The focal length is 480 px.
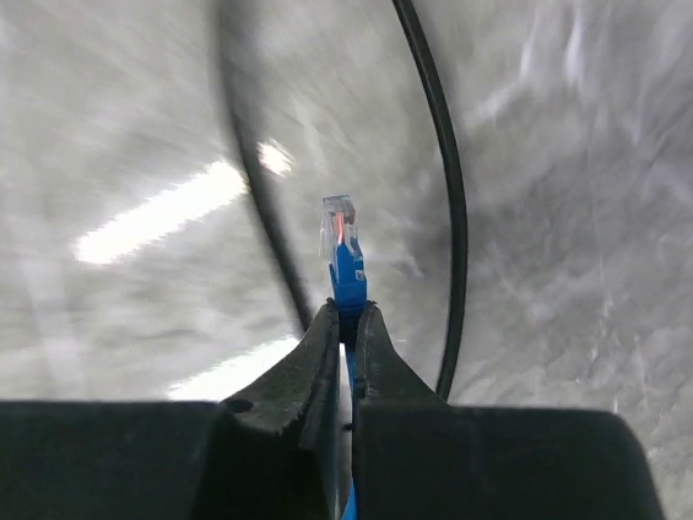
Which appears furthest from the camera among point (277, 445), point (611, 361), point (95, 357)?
point (95, 357)

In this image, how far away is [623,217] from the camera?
17.0 cm

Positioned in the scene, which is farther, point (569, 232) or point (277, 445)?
point (569, 232)

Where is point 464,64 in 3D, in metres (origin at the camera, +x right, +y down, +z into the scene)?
(0.041, -0.067, 0.164)

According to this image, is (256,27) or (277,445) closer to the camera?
(277,445)

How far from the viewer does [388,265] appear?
18.5 centimetres

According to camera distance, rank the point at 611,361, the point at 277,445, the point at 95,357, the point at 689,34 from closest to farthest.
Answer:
the point at 277,445 → the point at 689,34 → the point at 611,361 → the point at 95,357

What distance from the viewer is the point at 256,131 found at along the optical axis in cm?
17.9

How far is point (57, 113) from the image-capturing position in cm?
18.6

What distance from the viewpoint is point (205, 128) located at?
0.181m

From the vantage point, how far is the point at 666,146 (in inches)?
6.39

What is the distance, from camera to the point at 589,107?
16.2 cm

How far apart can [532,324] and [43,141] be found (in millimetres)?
202

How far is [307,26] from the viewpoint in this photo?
167 mm

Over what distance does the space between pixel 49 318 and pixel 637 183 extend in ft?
0.787

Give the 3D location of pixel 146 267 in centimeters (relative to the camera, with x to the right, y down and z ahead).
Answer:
(-8.1, 0.3, 19.8)

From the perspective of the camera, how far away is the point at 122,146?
0.612 feet

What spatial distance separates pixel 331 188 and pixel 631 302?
121mm

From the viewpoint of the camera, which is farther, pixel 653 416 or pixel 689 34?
pixel 653 416

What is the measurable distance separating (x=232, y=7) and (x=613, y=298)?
175mm

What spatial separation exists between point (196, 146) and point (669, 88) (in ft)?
0.552

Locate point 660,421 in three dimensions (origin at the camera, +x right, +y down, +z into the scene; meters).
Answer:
(0.127, 0.065, 0.188)

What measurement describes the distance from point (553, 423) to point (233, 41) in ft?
0.570
